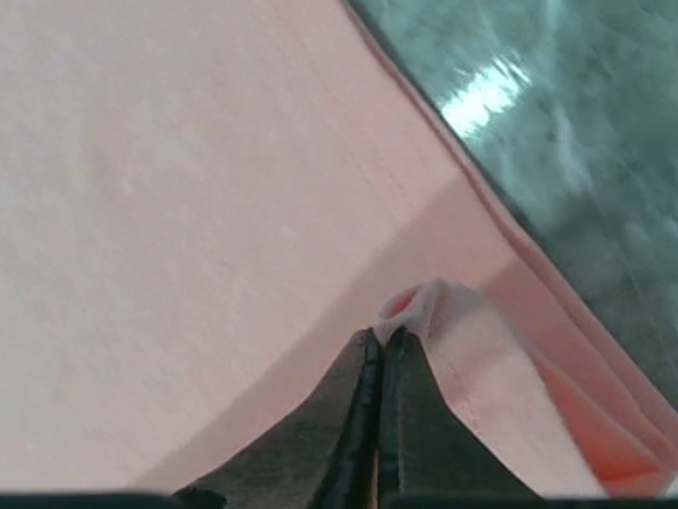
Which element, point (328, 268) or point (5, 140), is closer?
point (328, 268)

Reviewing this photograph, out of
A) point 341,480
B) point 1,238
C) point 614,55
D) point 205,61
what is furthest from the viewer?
point 1,238

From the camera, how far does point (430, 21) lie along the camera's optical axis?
19.6 centimetres

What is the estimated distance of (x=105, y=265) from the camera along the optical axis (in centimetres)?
27.3

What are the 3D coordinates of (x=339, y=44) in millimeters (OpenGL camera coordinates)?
(0, 53, -209)

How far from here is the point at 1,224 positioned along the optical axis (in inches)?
11.39

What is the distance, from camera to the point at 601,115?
0.18 metres

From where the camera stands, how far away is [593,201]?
0.629 ft

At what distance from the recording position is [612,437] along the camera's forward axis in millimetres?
209

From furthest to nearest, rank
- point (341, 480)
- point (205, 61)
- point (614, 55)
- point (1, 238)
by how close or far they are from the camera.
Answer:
point (1, 238) → point (205, 61) → point (614, 55) → point (341, 480)

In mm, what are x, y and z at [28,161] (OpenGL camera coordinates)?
(-100, 30, -274)

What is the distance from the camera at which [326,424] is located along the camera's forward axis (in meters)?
0.10

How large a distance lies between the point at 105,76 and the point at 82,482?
0.518 feet

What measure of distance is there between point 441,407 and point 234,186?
146 mm

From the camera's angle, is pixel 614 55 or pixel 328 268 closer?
pixel 614 55

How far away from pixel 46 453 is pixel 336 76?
0.645 ft

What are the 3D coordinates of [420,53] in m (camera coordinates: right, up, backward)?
(0.020, 0.049, -0.200)

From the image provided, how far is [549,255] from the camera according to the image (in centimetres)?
20.1

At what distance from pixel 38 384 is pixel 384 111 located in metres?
0.18

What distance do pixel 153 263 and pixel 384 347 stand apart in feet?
0.47

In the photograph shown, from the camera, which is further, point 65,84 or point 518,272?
point 65,84

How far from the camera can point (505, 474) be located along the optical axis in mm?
82

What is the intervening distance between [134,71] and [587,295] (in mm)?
142
